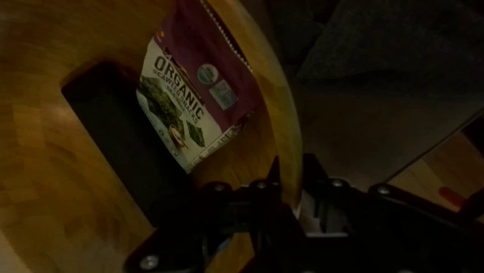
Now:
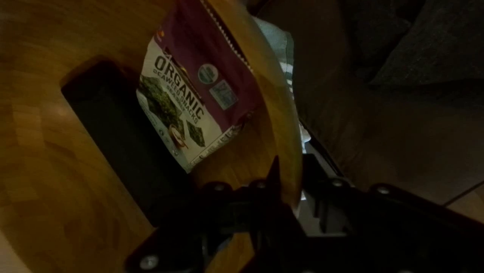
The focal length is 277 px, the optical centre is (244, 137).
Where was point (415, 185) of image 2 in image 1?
[351, 167]
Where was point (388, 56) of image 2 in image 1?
[308, 54]
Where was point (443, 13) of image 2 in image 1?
[349, 15]
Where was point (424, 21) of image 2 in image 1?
[334, 23]
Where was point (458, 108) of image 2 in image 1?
[378, 96]
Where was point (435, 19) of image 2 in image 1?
[343, 21]
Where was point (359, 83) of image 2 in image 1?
[291, 79]
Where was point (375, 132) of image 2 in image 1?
[310, 122]
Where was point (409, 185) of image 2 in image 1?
[345, 167]
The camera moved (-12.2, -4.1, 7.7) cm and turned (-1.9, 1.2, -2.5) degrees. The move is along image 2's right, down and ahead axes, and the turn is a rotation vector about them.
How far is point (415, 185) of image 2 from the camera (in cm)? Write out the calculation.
Match in image 1: (351, 167)
Lens distortion: small
With the camera's turn undone = (351, 167) rotated by (1.9, -1.2, 2.5) degrees = (343, 162)
Parallax in x = 343 - 415 = -72 px
Pixels from centre = 343 - 244 = 99 px
Depth = (focal length · move right - pixels from centre · move ahead) / parallax = (277 · (-12.2) - 99 · 7.7) / (-72) = (-3379.4 - 762.3) / (-72) = -4141.7 / (-72) = 57.5 cm
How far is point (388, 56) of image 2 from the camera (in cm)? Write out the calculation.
Match in image 1: (308, 54)
Lens distortion: small
With the camera's turn undone = (308, 54) rotated by (1.9, -1.2, 2.5) degrees = (306, 47)
Parallax in x = 306 - 388 = -82 px
Pixels from centre = 306 - 244 = 62 px
Depth = (focal length · move right - pixels from centre · move ahead) / parallax = (277 · (-12.2) - 62 · 7.7) / (-82) = (-3379.4 - 477.4) / (-82) = -3856.8 / (-82) = 47.0 cm
